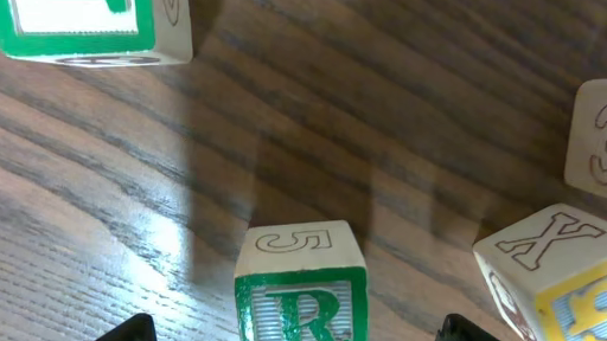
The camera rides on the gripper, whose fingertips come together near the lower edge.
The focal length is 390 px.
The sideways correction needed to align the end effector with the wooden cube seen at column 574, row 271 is 6.5 centimetres to the right.
